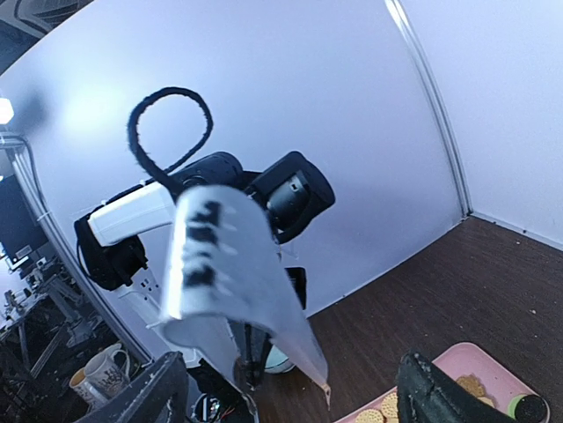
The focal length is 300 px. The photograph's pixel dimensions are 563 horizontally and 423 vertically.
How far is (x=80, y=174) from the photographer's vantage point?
1.863 ft

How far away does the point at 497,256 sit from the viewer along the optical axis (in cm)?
54.7

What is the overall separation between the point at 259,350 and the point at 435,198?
2.307 feet

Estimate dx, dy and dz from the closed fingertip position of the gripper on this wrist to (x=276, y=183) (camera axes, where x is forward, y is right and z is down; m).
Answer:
(0.207, -0.011, -0.080)

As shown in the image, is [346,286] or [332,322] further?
[346,286]

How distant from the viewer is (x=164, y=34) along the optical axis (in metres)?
0.54

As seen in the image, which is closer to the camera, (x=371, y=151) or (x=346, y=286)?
(x=371, y=151)

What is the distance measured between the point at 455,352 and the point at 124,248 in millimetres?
573

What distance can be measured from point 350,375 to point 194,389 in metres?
0.38

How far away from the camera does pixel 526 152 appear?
0.48 metres

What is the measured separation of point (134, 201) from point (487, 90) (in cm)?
70.1

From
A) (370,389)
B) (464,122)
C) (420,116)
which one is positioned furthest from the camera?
(420,116)

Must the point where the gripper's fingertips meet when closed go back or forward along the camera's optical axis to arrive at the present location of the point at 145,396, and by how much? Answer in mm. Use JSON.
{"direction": "back", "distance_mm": 29}

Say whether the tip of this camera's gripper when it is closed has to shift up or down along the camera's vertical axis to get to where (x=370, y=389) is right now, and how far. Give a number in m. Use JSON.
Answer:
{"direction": "down", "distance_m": 0.254}

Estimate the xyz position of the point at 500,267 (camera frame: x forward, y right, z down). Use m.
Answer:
(0.516, 0.458, 0.124)

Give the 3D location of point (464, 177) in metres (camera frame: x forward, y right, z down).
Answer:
(0.740, 0.505, -0.089)

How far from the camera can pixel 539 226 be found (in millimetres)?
517

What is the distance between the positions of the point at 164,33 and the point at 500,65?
71.0 cm

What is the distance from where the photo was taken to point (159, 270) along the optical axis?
2.166ft

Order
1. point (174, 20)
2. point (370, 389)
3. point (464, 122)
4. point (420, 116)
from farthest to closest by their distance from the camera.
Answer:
point (420, 116) > point (464, 122) > point (174, 20) > point (370, 389)

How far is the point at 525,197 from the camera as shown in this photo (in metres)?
0.54

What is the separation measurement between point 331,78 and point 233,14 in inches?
10.57

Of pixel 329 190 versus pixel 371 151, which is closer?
pixel 329 190

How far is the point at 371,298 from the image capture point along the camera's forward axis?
0.65 meters

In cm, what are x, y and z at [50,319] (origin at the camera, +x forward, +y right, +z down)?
(281.3, -301.0, 140.9)

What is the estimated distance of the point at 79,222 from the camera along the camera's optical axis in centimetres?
36.5

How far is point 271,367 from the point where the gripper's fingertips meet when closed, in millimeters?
545
